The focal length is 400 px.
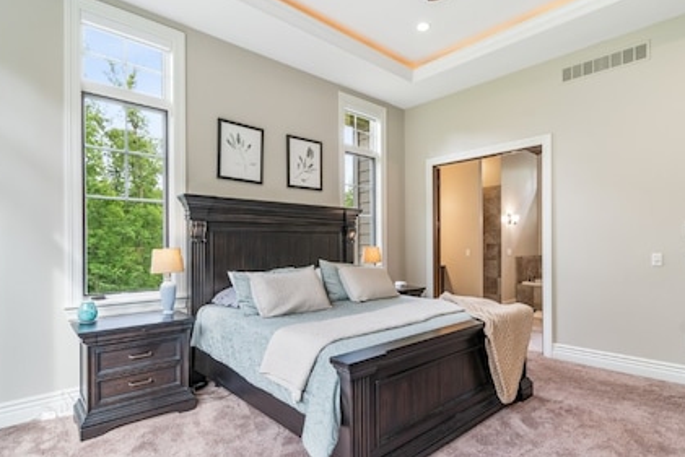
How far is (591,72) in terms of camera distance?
12.6 ft

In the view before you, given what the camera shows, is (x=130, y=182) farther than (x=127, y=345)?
Yes

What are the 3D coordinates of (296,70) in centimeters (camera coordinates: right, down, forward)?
(-47, -167, 451)

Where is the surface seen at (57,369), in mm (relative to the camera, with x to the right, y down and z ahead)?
(-2043, 1039, 2932)

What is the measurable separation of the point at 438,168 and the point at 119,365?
13.9 ft

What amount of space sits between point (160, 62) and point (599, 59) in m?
4.01

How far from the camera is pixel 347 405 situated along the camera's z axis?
1.79 metres

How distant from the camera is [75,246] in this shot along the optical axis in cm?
304

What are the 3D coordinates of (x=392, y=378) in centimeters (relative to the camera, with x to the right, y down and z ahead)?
(26, 77, 196)

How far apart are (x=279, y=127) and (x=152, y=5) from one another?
55.4 inches

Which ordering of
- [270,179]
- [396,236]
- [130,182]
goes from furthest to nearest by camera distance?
[396,236] → [270,179] → [130,182]

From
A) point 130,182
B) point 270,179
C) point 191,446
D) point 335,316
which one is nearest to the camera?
point 191,446

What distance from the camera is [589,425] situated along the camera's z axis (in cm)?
242

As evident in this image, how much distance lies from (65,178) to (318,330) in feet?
7.26

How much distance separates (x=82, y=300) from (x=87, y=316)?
38 cm

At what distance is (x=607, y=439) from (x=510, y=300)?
487 cm

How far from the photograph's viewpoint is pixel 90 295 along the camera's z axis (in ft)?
10.2

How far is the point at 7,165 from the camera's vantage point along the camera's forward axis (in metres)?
2.84

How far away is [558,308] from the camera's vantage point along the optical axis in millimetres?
3934

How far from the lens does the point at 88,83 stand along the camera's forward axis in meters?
3.25

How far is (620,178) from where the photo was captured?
3608 mm

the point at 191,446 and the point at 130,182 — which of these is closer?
the point at 191,446

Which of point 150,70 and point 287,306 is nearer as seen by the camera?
point 287,306
